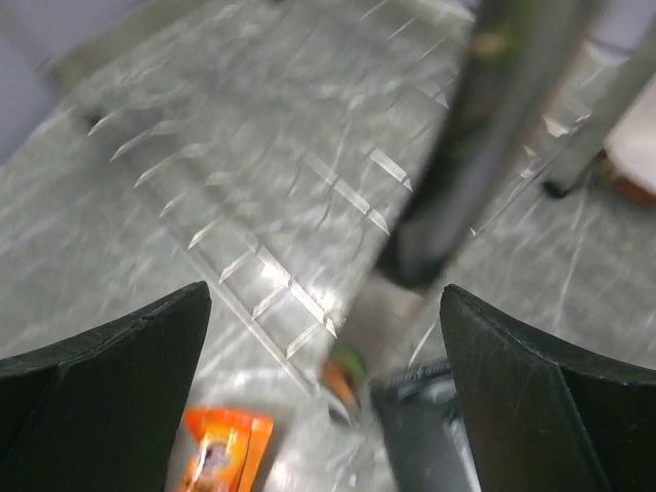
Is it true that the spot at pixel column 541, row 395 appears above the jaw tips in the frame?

No

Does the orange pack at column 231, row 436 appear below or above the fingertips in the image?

Below

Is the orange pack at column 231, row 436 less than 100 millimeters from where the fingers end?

No

